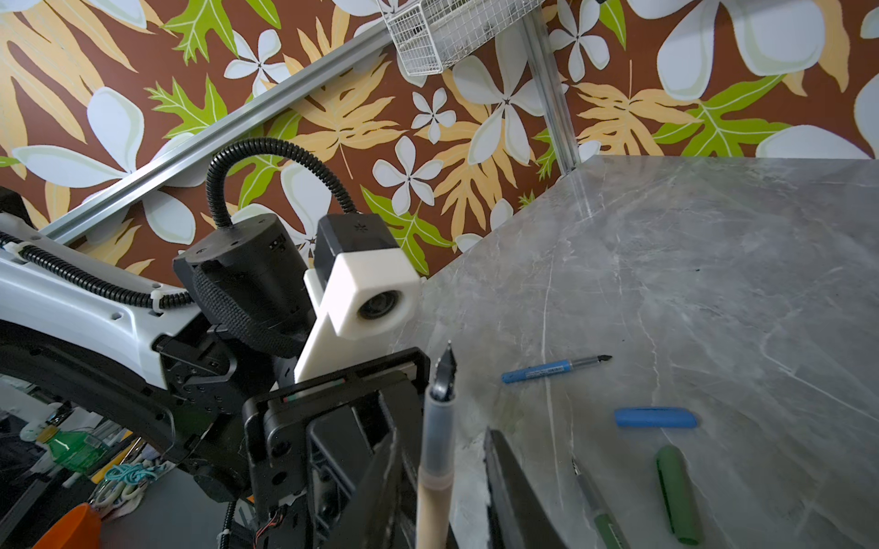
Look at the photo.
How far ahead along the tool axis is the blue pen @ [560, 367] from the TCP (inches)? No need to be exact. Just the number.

8

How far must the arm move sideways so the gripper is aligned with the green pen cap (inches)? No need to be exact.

right: 7

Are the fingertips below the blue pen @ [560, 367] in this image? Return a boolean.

true

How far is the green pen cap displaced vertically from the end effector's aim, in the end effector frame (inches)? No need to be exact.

down: 6

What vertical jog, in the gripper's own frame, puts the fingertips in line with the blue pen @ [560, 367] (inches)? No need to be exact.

down: 6

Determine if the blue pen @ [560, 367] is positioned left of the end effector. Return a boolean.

false

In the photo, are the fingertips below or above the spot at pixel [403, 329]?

below

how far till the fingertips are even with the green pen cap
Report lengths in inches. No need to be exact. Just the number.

3

